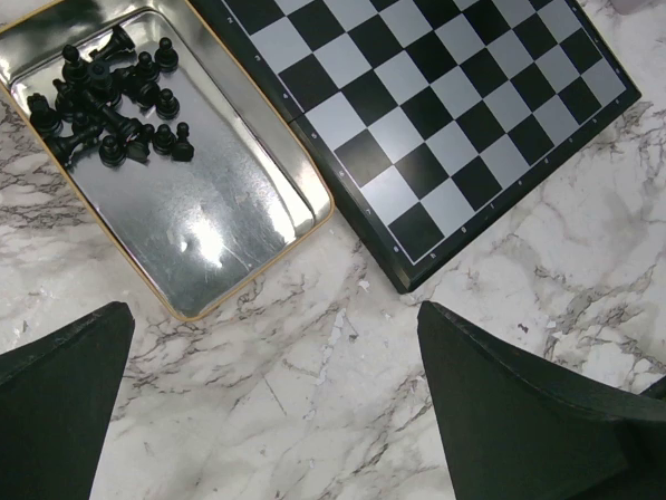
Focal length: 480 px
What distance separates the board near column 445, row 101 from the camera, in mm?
roughly 366mm
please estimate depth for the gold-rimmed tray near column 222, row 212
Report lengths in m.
roughly 0.316m
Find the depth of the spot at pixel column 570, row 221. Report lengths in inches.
roughly 16.0in
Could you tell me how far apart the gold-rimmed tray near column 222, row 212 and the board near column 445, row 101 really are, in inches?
roughly 7.3in
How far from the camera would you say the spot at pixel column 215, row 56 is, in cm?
roughly 31.0cm
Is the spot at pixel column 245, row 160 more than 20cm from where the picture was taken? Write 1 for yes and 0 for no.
1
